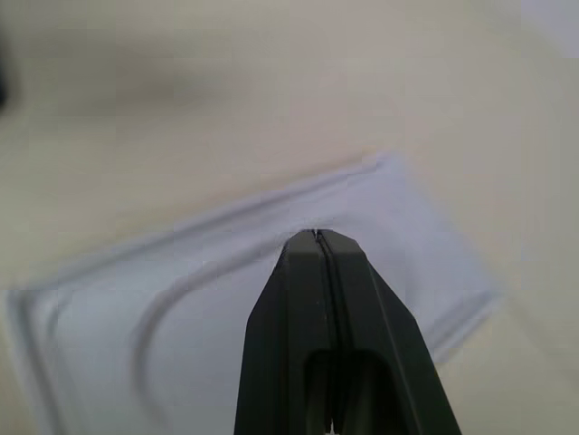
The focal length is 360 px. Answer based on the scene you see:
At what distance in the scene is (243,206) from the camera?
0.544 ft

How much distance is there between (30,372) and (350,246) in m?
0.107

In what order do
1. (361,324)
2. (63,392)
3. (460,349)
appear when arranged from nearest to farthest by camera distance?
(361,324), (63,392), (460,349)

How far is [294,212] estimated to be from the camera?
17.1cm

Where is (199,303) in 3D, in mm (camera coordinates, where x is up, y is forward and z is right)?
(-33, 135, -32)

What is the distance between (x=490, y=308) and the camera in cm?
17.0

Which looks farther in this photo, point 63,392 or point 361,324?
point 63,392

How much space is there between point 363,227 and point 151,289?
0.102 m

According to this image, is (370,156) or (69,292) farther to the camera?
(370,156)

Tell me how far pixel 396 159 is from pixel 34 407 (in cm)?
20.1

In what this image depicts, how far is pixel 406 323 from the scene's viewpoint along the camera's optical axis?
65 millimetres

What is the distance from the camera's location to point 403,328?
64 millimetres

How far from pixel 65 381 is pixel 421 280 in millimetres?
147

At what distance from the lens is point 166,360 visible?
0.121m

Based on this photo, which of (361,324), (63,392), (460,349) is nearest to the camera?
(361,324)

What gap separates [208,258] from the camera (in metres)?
0.146

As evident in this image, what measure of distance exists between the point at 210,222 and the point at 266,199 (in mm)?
30

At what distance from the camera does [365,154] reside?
0.209m

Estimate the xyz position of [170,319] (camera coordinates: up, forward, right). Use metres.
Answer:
(-0.037, 0.129, -0.041)

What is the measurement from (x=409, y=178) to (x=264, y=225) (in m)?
0.097

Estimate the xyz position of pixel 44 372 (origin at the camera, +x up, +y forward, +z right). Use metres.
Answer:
(-0.049, 0.111, -0.076)

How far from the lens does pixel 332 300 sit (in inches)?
2.55

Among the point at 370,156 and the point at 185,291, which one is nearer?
the point at 185,291
